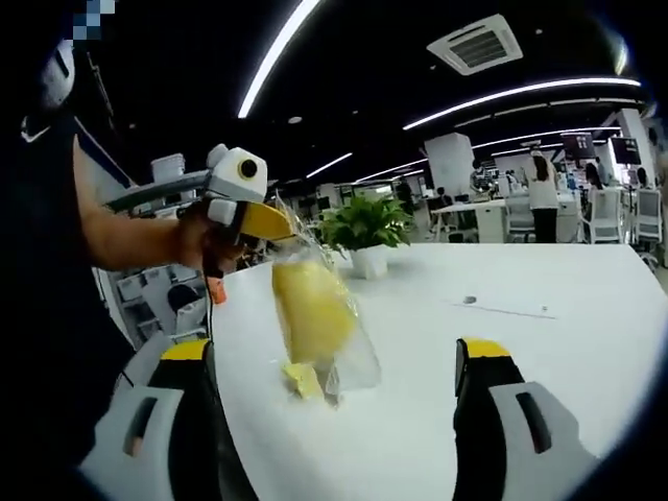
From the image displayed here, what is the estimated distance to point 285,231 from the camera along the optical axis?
15.8cm

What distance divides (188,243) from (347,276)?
777 millimetres

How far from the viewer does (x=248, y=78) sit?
6.164 feet

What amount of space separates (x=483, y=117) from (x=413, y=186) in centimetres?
272.6

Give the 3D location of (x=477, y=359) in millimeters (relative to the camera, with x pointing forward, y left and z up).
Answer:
(72, -62, -50)

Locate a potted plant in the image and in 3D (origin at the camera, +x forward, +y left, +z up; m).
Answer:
(365, 232), at (0.806, -0.111, 0.051)

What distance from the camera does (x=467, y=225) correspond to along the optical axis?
3.409 m

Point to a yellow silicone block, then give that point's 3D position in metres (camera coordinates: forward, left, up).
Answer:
[311,310], at (0.135, 0.015, -0.041)

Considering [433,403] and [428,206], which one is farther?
[428,206]

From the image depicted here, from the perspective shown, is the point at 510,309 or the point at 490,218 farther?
the point at 490,218

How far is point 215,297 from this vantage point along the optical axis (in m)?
0.931

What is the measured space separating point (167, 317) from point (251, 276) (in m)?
0.683

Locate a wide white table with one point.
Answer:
(543, 344)

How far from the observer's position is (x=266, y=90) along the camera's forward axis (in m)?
2.323

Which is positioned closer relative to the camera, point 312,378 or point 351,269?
point 312,378

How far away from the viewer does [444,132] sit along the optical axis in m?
4.706

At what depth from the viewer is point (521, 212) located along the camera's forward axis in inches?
85.24

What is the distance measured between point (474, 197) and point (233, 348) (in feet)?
14.624

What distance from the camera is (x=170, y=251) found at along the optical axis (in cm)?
23.9

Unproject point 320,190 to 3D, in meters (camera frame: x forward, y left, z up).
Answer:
(5.328, 0.366, 1.378)
